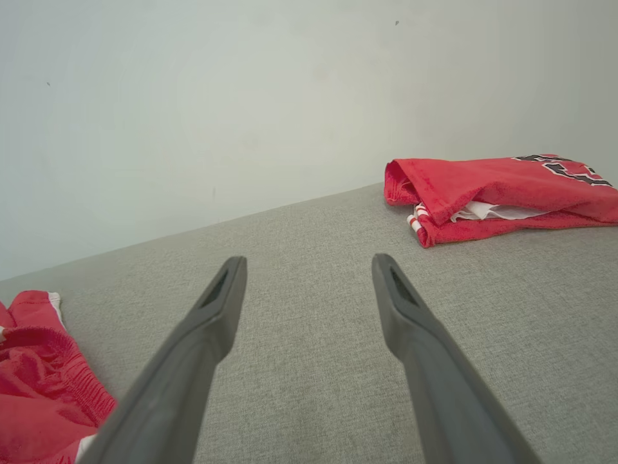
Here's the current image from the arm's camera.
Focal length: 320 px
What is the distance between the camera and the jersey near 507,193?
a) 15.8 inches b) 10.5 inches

b) 10.5 inches

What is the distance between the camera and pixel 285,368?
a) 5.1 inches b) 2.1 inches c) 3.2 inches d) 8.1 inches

d) 8.1 inches

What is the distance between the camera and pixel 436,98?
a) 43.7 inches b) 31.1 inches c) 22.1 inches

c) 22.1 inches

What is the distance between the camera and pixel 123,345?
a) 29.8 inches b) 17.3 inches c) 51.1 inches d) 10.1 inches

d) 10.1 inches

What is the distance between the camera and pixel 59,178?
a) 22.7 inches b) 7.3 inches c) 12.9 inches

a) 22.7 inches

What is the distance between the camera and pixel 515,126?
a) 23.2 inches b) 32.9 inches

a) 23.2 inches

